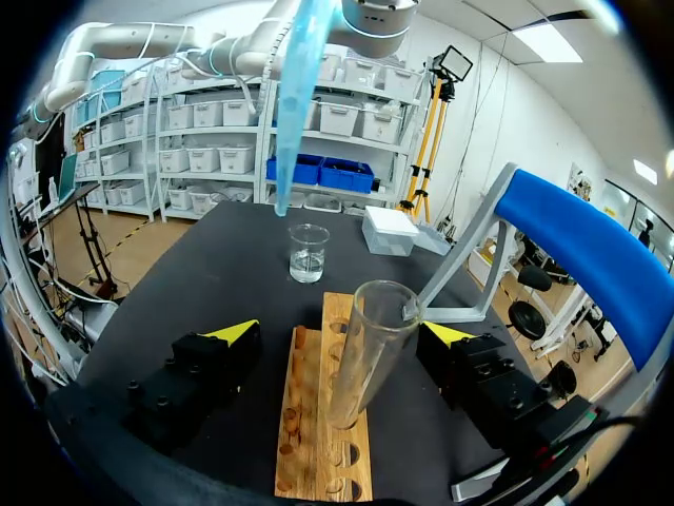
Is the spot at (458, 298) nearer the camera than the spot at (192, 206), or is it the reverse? The spot at (458, 298), it seems.
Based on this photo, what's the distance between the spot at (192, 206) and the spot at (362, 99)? That's roughly 195 centimetres.
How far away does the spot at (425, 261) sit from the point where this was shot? Estimated at 50 centimetres.
